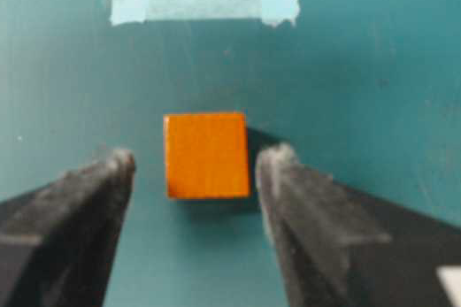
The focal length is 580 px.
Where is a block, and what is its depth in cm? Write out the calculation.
Pixel: (205, 155)
Endpoints: (205, 113), (208, 198)
Span in pixels = sqrt((208 - 205)^2 + (198 - 113)^2) = 85 px
Physical span ≈ 2.5 cm
Depth = focal length * physical span / span in pixels = 580 * 2.5 / 85 = 17.1 cm
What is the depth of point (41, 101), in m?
0.196
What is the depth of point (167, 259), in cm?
19.1
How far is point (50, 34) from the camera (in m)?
0.199
